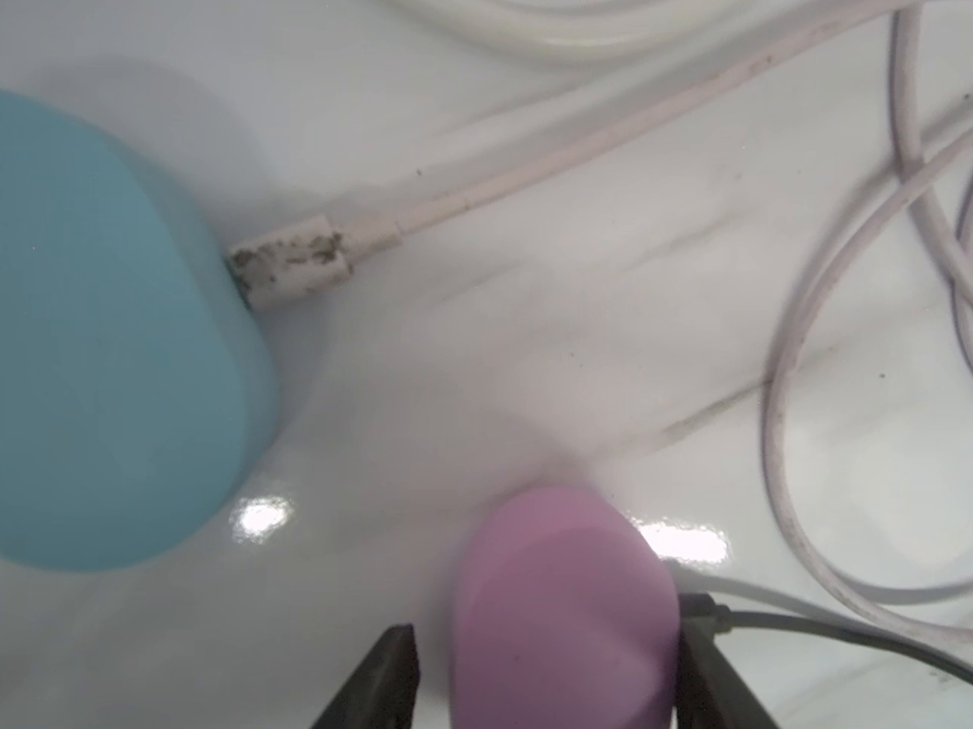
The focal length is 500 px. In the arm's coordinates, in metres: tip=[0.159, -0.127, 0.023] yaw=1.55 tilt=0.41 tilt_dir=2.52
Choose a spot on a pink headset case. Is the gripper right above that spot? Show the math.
Pink headset case: at (558, 672)
Going straight down, the gripper lands at: (546, 657)
Offset right in the image ≈ -0.001 m
Offset up in the image ≈ 0.007 m, after correcting for the viewing angle (in raw pixels, the point is below the landing spot)
Image right, in the arm's axes = (cos(yaw), sin(yaw)) = (cos(1.55), sin(1.55)) = (0.021, 1.000)
Image up, in the arm's axes = (-sin(yaw), cos(yaw)) = (-1.000, 0.021)
Move = offset right * image right + offset up * image up = -0.001 * (0.021, 1.000) + 0.007 * (-1.000, 0.021) = (-0.007, -0.001) m
New position = tip + move = (0.159, -0.127) + (-0.007, -0.001) = (0.152, -0.128) m
Distance to move = sqrt((-0.007)^2 + (-0.001)^2) = 0.007 m
Lined up (within 0.02 m)? 0.007 < 0.02, so yes
